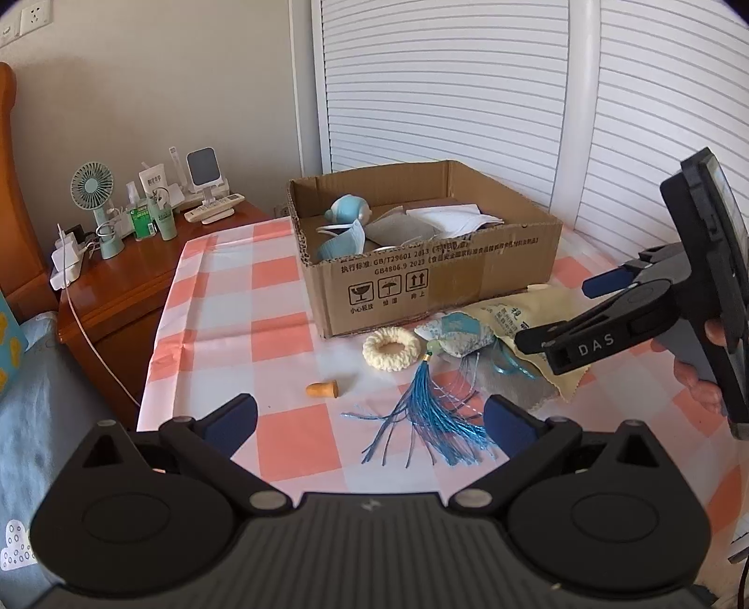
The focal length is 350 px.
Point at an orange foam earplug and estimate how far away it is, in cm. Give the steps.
Position in the image: (318, 389)
Edges: (305, 389), (338, 389)
Size in the image = 338 - 305 = 33 px
Real size ~ 2.5 cm
Depth = focal length * real size / size in the image = 350 * 2.5 / 33 = 26.5 cm
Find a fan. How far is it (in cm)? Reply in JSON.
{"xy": [92, 184], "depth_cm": 50.3}
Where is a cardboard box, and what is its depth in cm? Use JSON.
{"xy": [368, 290], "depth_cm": 27.7}
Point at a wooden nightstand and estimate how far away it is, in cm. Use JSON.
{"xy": [118, 297], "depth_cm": 46.8}
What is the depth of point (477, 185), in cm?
43.7
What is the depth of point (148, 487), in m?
0.053
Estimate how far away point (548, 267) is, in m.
0.328
